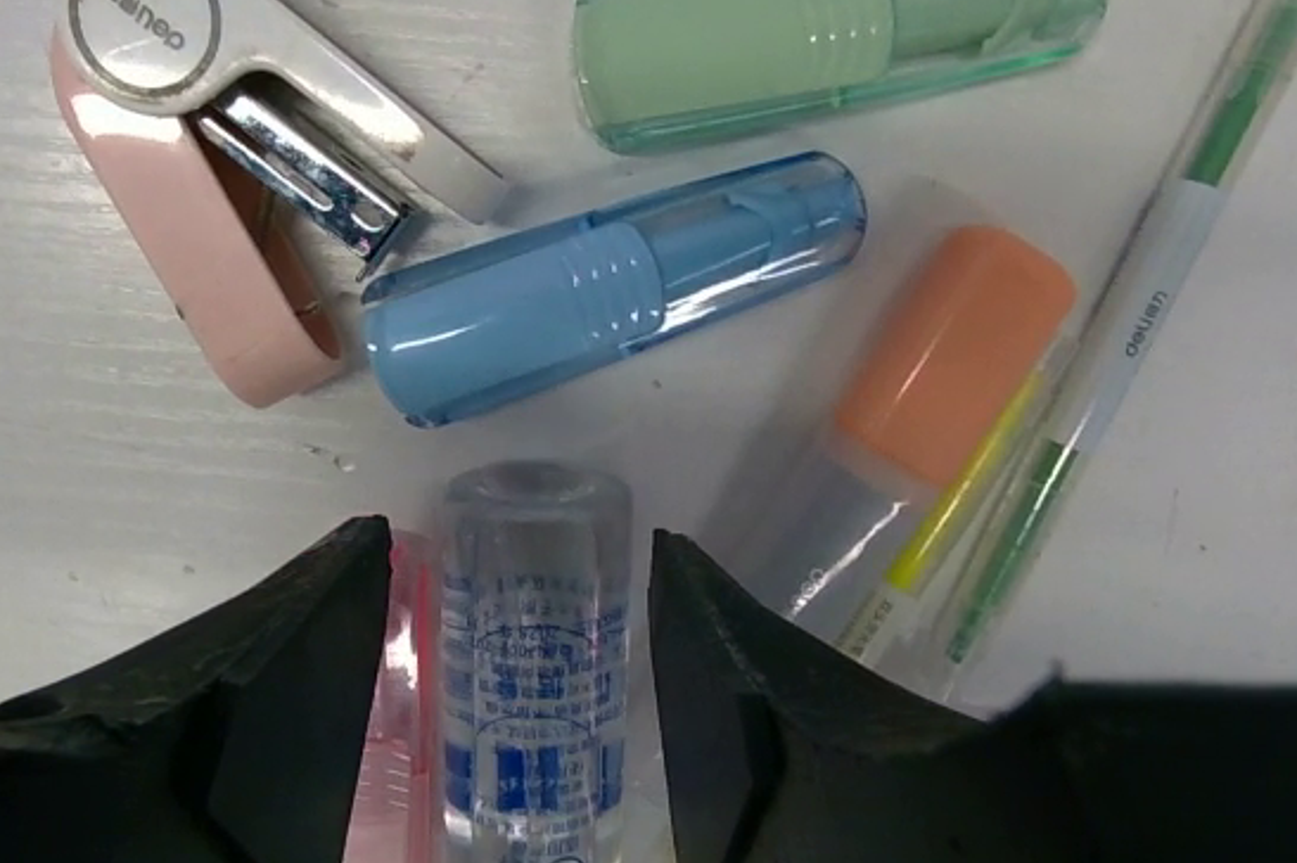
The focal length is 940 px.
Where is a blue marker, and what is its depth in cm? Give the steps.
Position in the image: (473, 330)
Endpoints: (372, 364), (864, 204)
Size in pixels = √((864 - 372)² + (364 - 204)²) = 517 px
Real size ≈ 8.4 cm
Distance from the camera = focal length × real size / size in pixels = 940 × 8.4 / 517 = 15.3 cm
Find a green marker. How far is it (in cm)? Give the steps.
Position in the image: (1184, 209)
Endpoints: (1106, 288), (1165, 318)
Size in pixels = √((1165 - 1106)² + (318 - 288)²) = 66 px
Real size ≈ 1.2 cm
Distance from the camera = focal length × real size / size in pixels = 940 × 1.2 / 66 = 17.1 cm
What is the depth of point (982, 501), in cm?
17.0
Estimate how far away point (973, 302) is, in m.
0.148
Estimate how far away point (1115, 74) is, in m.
0.156
